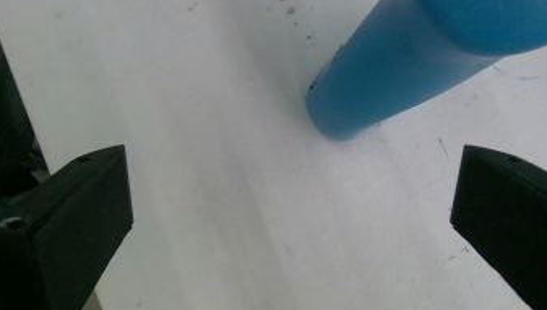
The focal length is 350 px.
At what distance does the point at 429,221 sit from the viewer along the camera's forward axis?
23.3 centimetres

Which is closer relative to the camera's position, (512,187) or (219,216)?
(512,187)

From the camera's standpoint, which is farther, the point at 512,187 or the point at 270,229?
the point at 270,229

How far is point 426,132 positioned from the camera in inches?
9.46

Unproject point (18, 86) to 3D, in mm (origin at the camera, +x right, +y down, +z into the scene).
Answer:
(-160, -43, 211)

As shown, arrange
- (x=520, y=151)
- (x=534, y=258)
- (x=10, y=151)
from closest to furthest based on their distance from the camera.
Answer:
(x=534, y=258) → (x=520, y=151) → (x=10, y=151)

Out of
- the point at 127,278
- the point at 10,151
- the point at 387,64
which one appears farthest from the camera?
the point at 10,151

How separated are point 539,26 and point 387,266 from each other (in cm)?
17.2

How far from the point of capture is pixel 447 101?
0.245m

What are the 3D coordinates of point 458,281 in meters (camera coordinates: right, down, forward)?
(0.117, 0.080, 0.230)

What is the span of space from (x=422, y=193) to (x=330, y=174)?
63 mm

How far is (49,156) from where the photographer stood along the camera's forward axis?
208mm

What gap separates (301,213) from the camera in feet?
0.731

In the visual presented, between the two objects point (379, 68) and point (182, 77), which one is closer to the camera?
point (379, 68)

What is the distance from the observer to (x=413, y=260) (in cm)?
22.8

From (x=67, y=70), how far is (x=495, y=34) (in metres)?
0.226

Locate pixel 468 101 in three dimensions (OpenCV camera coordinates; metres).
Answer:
(0.134, -0.037, 0.247)

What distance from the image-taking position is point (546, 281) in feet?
0.244

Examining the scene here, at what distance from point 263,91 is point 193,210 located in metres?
0.087

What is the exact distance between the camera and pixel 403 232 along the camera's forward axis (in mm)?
230

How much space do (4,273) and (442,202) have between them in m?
0.236

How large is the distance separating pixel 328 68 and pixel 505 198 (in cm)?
11.6

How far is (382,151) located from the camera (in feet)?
0.769
